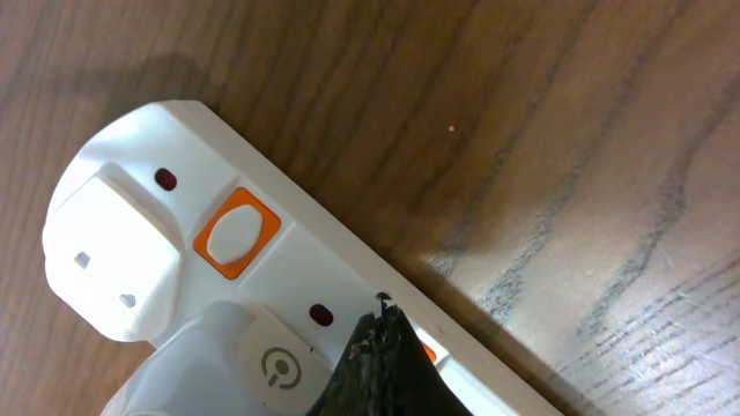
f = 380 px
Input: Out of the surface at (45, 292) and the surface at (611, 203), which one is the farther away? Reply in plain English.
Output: The surface at (45, 292) sits farther back.
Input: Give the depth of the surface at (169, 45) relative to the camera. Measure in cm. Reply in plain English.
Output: Around 11.1 centimetres.
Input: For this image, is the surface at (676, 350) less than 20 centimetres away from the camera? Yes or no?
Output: Yes
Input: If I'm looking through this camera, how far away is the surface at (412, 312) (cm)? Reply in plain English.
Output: 10.1 centimetres.
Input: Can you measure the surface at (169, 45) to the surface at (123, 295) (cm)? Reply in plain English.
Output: About 7.4 centimetres.
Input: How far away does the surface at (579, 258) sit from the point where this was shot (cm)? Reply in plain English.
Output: About 9.8 centimetres.
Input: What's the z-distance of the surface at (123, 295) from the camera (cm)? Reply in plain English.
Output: It's about 10.7 centimetres away.
